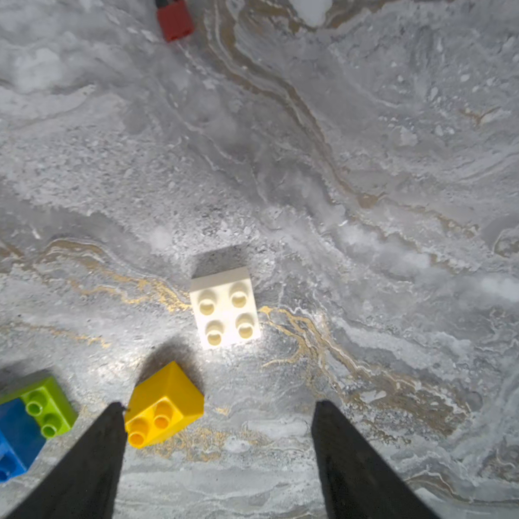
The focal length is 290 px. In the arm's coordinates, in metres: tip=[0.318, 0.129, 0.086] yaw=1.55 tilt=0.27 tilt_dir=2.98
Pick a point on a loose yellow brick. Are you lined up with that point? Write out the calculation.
Loose yellow brick: at (164, 407)
Going straight down, the gripper lands at: (220, 339)
Error right in the picture ≈ -0.028 m
Error up in the picture ≈ -0.034 m
Picture right, in the arm's axes = (cos(yaw), sin(yaw)) = (cos(1.55), sin(1.55)) = (0.021, 1.000)
Picture up, in the arm's axes = (-sin(yaw), cos(yaw)) = (-1.000, 0.021)
Move = error right · picture right + error up · picture up = -0.028 · (0.021, 1.000) + (-0.034) · (-1.000, 0.021) = (0.033, -0.029) m
Goal = tip + move = (0.318, 0.129) + (0.033, -0.029) = (0.351, 0.100) m
Distance to move = √(0.033² + (-0.029)²) = 0.044 m
Lined up (within 0.02 m)? 0.044 ≥ 0.02, so no
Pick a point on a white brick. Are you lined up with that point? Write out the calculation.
White brick: at (225, 307)
Going straight down, the gripper lands at: (220, 339)
Error right in the picture ≈ 0.003 m
Error up in the picture ≈ 0.015 m
Picture right, in the arm's axes = (cos(yaw), sin(yaw)) = (cos(1.55), sin(1.55)) = (0.021, 1.000)
Picture up, in the arm's axes = (-sin(yaw), cos(yaw)) = (-1.000, 0.021)
Move = error right · picture right + error up · picture up = 0.003 · (0.021, 1.000) + 0.015 · (-1.000, 0.021) = (-0.015, 0.003) m
Goal = tip + move = (0.318, 0.129) + (-0.015, 0.003) = (0.303, 0.132) m
Distance to move = √((-0.015)² + 0.003²) = 0.015 m
Lined up (within 0.02 m)? 0.015 < 0.02, so yes
